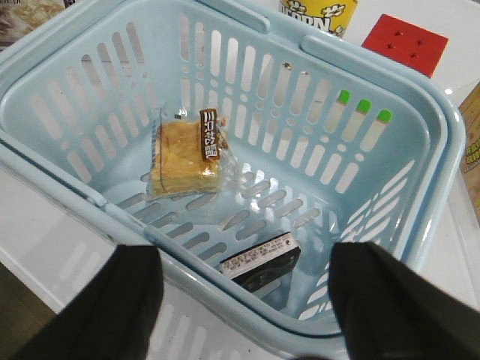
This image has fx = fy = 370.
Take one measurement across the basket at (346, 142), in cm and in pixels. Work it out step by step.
Real size ≈ 31.0 cm
Opposite edges: (63, 13), (419, 265)
Size in pixels = √((419 − 63)² + (265 − 13)²) = 436 px
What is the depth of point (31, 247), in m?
0.389
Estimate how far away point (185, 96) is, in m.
0.440
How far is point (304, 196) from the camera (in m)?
0.430
